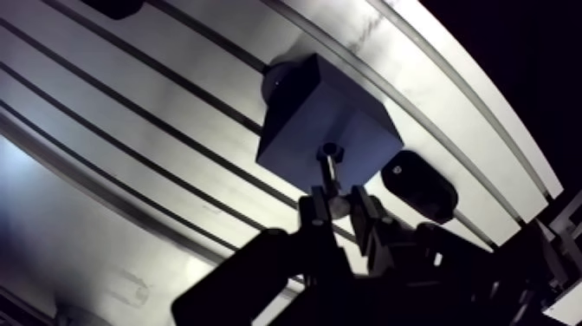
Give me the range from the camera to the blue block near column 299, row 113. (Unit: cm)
20.8 centimetres.

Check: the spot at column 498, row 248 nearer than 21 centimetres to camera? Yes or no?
No.

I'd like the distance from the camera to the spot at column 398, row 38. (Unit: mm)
240 millimetres.

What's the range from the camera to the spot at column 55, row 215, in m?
0.366 metres.

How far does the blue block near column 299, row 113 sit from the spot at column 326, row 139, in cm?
2.6 centimetres.

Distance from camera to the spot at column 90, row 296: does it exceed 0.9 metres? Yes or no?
No.

